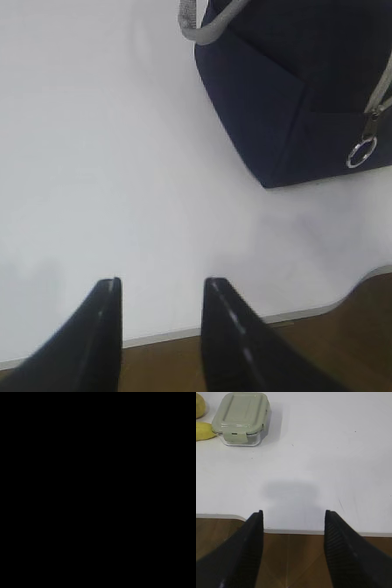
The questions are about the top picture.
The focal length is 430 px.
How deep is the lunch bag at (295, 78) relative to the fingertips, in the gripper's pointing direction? 9.1in
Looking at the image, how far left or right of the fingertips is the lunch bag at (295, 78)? 4.0in to the right
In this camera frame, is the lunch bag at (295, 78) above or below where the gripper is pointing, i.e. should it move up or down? up
